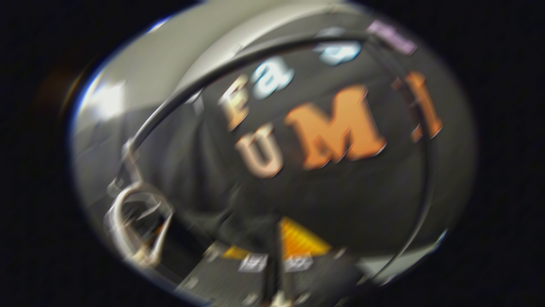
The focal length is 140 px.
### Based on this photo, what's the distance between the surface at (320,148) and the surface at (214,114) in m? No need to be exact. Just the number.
0.91

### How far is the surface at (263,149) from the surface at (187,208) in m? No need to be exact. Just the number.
0.86

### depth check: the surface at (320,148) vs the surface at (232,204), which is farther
surface at (232,204)

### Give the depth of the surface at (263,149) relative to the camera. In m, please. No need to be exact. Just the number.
0.79

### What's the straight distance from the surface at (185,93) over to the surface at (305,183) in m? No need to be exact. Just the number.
0.68

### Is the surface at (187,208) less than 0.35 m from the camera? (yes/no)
no

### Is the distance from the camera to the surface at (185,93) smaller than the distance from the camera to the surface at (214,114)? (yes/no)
yes

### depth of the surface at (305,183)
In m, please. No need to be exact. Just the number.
0.69

